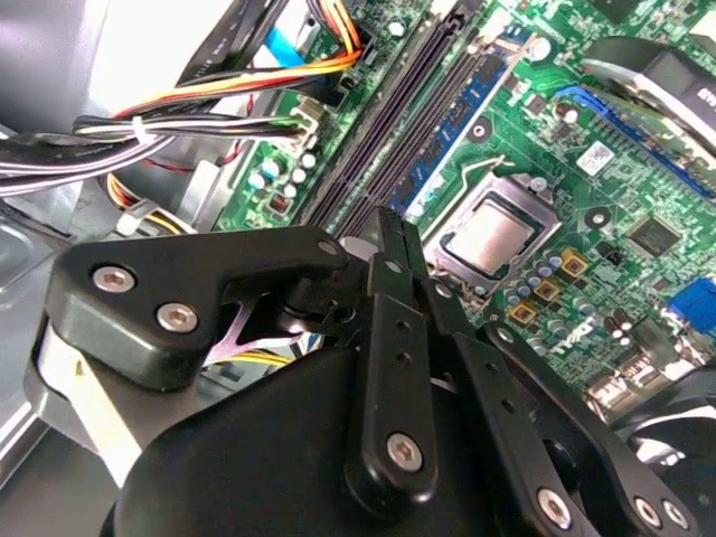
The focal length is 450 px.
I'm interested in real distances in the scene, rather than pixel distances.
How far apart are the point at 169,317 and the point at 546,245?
0.644ft

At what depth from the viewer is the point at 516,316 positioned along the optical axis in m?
0.24

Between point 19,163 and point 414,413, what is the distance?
5.71 inches

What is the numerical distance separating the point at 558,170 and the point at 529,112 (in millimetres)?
31

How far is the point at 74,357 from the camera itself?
70mm

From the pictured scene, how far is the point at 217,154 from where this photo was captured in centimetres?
22.6

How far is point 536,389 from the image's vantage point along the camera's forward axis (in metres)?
0.10

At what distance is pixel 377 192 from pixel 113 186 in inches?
4.71

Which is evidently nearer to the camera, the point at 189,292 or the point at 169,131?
the point at 189,292

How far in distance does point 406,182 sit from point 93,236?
14.7 cm

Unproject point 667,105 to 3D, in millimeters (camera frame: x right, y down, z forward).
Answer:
(86, -44, 121)

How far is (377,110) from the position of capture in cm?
19.0

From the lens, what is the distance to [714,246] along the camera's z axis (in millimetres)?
216

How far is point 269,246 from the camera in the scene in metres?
0.10

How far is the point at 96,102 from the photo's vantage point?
0.718ft

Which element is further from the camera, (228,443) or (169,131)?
(169,131)

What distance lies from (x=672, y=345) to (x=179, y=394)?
0.851 ft

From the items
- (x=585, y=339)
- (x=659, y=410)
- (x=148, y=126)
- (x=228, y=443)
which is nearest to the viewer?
(x=228, y=443)

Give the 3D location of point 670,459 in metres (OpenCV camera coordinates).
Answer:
(0.139, 0.086, 0.194)

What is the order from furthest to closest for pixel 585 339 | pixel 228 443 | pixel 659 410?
pixel 585 339 → pixel 659 410 → pixel 228 443

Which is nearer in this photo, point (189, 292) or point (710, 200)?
point (189, 292)

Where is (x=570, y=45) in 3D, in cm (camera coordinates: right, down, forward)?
(8.5, -8.8, 17.6)

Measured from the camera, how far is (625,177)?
202 millimetres
